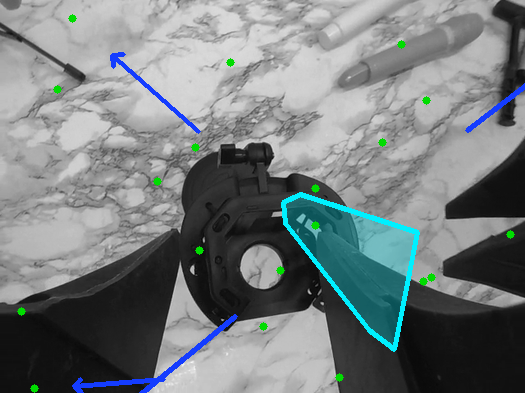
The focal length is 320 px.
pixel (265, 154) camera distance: 8 inches
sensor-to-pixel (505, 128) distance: 19 inches
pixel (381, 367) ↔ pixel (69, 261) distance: 14 inches
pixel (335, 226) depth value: 7 inches
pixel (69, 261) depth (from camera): 13 inches
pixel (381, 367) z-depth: 3 inches
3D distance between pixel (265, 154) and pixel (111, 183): 9 inches
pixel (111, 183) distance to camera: 14 inches
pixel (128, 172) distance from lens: 15 inches
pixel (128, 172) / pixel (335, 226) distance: 11 inches
